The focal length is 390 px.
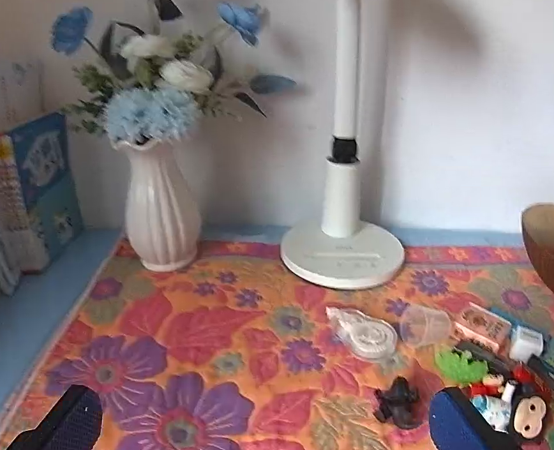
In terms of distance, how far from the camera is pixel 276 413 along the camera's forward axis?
0.28 meters

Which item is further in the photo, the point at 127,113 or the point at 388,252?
the point at 388,252

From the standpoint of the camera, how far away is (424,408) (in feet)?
0.91

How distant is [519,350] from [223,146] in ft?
1.51

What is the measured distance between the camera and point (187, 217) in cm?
46.1

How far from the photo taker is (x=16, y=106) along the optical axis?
456mm

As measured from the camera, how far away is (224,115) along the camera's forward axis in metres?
0.54

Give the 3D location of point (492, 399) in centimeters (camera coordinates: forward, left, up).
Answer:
(24.5, -16.7, -12.7)

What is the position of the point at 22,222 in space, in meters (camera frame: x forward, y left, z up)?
(0.447, 0.339, 0.013)

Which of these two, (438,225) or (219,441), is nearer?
(219,441)

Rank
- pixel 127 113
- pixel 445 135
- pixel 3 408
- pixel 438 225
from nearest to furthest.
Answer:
pixel 3 408
pixel 127 113
pixel 445 135
pixel 438 225

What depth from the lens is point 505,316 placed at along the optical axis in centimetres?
37.1

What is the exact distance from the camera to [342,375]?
31.6 cm

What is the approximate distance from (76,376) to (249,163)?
37.6cm

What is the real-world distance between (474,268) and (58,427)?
50.8 centimetres

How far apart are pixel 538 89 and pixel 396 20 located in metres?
0.25

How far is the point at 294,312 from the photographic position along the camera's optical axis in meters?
0.40

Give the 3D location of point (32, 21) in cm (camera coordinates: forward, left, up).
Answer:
(46.4, 36.9, 33.2)

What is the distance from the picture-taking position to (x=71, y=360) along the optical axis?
1.032 ft

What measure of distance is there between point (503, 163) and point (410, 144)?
6.50 inches

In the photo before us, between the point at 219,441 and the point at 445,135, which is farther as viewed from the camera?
the point at 445,135

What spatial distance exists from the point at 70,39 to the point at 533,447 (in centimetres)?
61.9

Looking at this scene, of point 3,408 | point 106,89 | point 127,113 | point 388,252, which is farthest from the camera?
point 388,252
